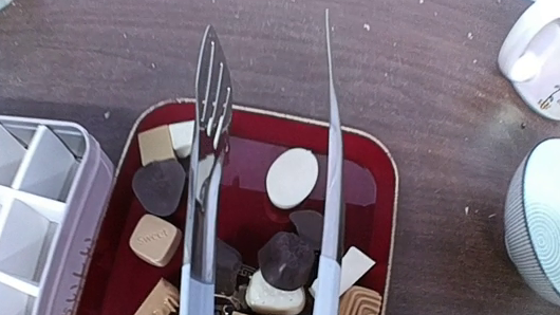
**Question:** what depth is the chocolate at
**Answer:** Estimated at 0.201 m.

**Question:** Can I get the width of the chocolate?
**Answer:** The chocolate: about 0.028 m.

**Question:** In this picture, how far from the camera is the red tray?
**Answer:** Depth: 0.215 m.

